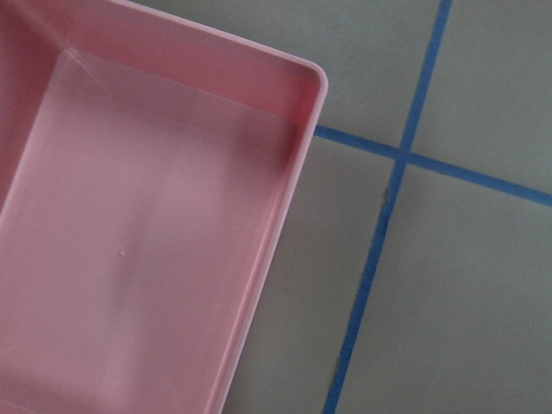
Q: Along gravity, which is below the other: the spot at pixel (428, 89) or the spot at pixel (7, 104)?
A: spot at pixel (428, 89)
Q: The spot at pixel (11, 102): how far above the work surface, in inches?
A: 1.3
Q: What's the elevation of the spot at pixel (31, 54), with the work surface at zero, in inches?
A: 1.3
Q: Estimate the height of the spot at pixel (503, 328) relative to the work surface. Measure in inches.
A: 0.0
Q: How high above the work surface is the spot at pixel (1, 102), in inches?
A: 1.7
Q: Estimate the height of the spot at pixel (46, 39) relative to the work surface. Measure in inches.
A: 1.0
